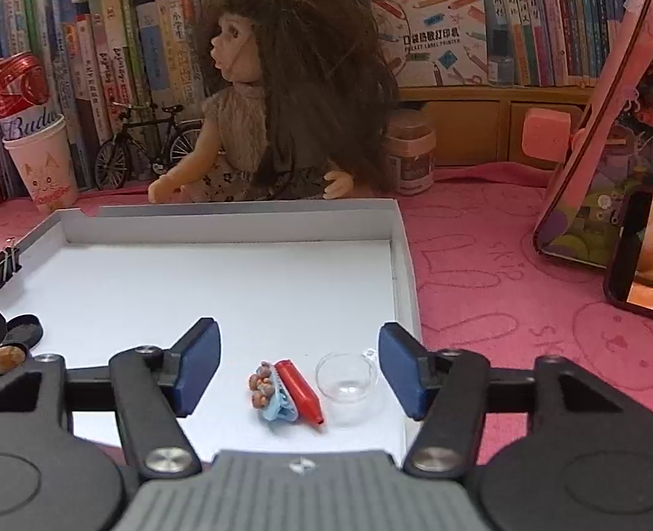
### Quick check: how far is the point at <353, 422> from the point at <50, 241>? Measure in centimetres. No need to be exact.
Approximately 31 centimetres.

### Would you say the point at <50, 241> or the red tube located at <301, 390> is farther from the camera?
The point at <50, 241>.

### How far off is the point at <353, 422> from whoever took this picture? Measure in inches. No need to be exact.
Approximately 8 inches.

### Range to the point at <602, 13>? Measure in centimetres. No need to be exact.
Approximately 40 centimetres.

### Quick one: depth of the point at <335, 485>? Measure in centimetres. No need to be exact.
Approximately 5 centimetres.

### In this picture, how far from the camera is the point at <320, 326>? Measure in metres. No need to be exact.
Approximately 0.27 metres.

